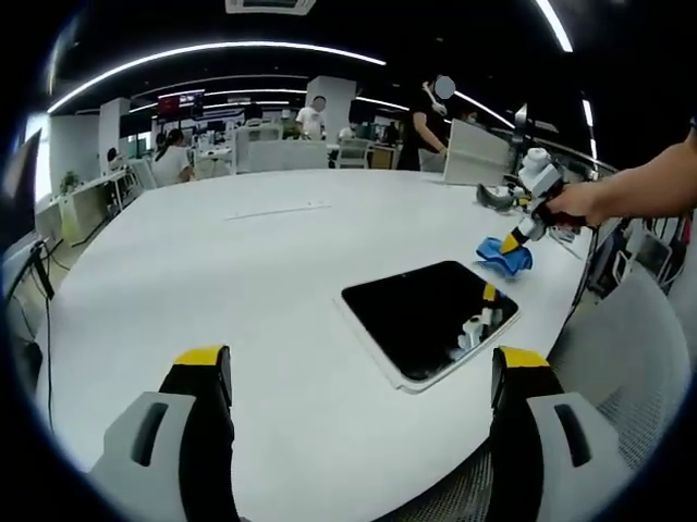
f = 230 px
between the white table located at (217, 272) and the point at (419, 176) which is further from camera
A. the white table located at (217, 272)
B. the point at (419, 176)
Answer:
B
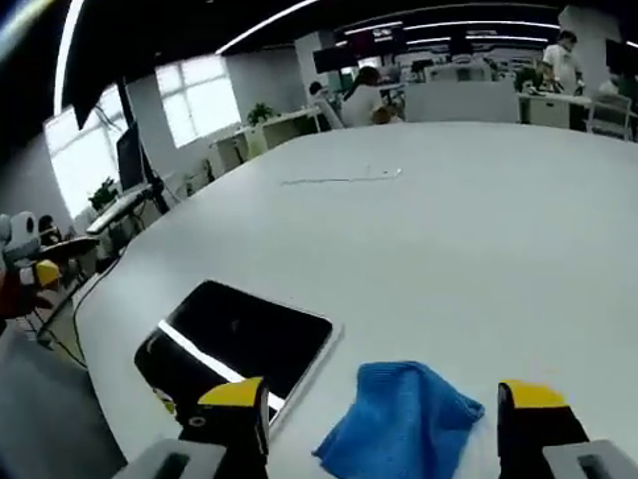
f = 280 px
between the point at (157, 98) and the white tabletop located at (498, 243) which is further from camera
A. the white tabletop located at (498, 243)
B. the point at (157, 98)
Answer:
B
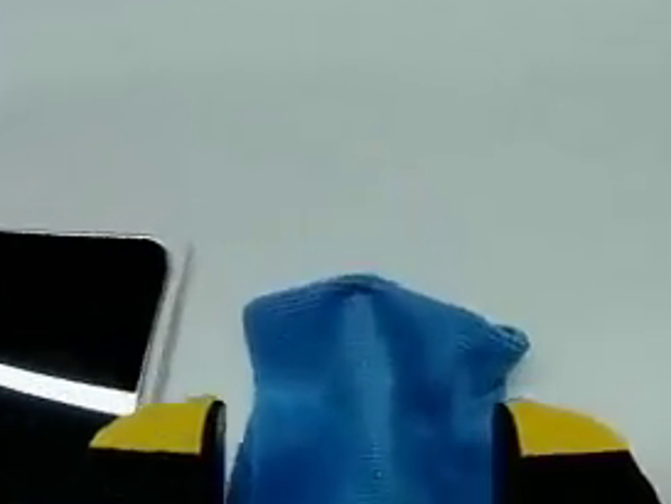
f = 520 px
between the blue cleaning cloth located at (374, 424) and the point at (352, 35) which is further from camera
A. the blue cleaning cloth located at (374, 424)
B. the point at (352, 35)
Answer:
B
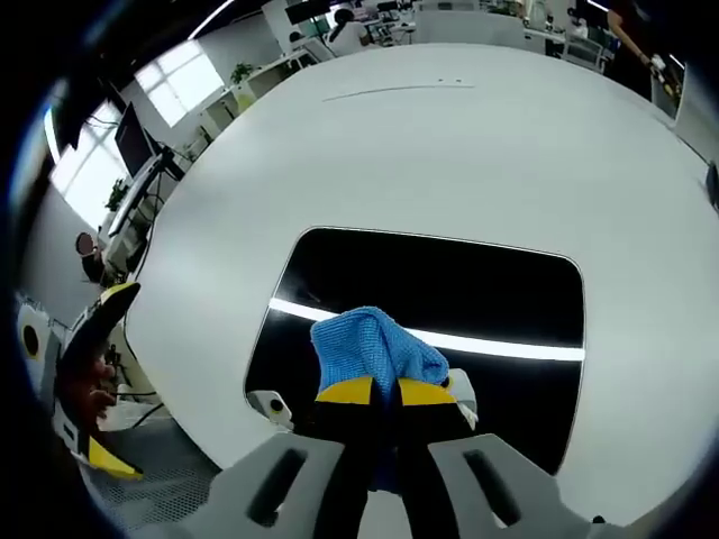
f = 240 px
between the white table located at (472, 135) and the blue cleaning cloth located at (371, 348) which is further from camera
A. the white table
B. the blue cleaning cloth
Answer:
A
